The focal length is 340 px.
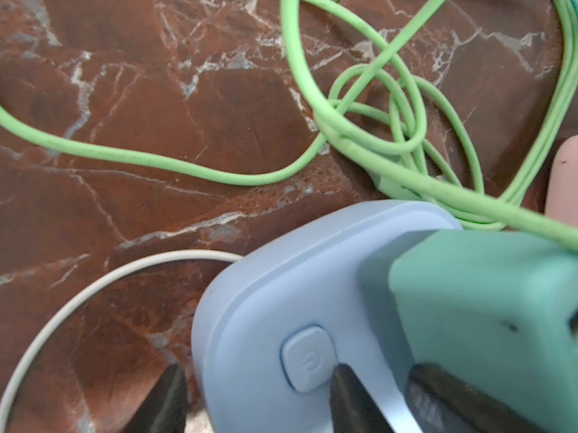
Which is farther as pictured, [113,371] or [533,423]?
[113,371]

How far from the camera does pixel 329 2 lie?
0.129 metres

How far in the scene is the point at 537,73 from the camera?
0.601 ft

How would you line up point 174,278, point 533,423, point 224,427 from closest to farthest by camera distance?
point 533,423 → point 224,427 → point 174,278

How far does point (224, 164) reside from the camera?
121 millimetres

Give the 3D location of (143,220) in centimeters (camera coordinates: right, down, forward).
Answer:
(-4.9, 0.1, 11.1)

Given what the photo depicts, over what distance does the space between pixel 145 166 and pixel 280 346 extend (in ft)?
0.224

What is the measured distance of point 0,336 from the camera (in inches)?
3.79

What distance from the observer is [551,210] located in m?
0.178

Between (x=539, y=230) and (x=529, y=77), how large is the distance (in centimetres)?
15.2

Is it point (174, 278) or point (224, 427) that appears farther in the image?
point (174, 278)

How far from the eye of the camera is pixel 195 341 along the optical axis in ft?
0.344

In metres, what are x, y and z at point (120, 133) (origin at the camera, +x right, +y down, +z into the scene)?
(-0.056, -0.026, 0.107)

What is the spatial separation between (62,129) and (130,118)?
0.021 metres

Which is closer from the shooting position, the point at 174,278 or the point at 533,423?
the point at 533,423

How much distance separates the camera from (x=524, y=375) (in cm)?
6.8

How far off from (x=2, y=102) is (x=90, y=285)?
5.8cm

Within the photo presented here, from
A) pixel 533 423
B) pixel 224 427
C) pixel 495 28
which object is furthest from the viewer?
pixel 495 28

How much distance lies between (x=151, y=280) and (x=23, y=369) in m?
0.043

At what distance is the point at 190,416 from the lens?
0.391ft

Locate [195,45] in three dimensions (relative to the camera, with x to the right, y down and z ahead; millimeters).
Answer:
(-33, -57, 115)

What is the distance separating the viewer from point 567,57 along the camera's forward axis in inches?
7.36

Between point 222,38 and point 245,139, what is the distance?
0.035 m
